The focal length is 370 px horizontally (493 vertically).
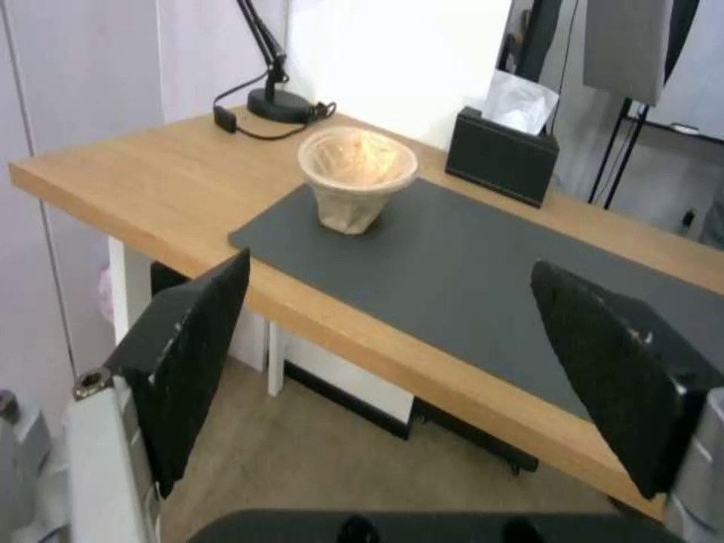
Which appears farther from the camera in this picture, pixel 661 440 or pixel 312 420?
pixel 312 420

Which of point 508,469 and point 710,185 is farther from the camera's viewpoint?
point 710,185

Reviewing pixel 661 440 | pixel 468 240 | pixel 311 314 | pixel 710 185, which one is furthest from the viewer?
pixel 710 185

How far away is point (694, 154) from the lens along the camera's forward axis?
2.45 metres

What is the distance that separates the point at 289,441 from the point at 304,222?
0.90 meters

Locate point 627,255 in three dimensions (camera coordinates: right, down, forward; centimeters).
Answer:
(45.5, -2.4, 61.7)

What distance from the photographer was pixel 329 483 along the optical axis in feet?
3.72

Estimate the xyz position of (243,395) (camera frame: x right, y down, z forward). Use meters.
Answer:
(-0.408, 0.319, 1.286)

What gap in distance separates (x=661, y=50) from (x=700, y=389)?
5.971ft

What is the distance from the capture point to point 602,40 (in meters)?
1.64

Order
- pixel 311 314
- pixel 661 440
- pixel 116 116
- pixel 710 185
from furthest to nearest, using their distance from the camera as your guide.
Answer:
pixel 710 185
pixel 116 116
pixel 311 314
pixel 661 440

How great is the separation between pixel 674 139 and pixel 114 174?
10.623 feet

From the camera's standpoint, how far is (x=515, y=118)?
0.73 meters

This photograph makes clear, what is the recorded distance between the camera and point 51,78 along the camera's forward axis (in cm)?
82.1

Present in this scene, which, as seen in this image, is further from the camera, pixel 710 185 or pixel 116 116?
pixel 710 185

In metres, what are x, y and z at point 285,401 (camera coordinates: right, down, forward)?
(-0.264, 0.339, 1.305)

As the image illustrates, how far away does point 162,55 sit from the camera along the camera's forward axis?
41.33 inches

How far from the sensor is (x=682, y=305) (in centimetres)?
53.4

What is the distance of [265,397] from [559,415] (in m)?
1.14

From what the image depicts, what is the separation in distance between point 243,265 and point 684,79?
3.15m

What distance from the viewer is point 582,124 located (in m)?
2.69

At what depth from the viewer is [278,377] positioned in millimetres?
1309

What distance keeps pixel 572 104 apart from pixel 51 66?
2.99 m
